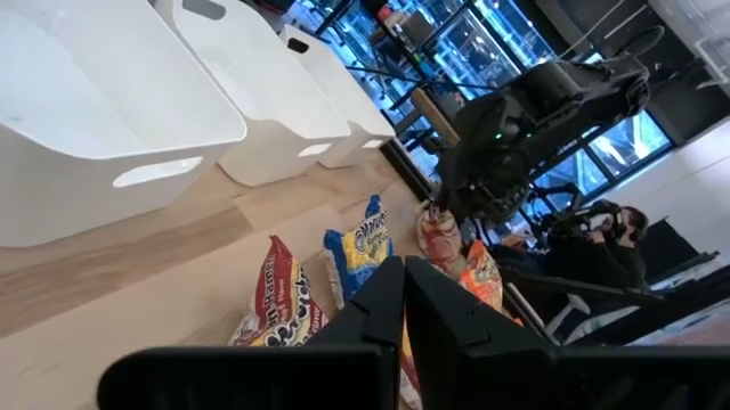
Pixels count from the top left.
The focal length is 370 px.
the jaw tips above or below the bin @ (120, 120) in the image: below
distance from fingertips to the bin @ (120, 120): 10.9 in
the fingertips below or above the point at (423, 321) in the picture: above
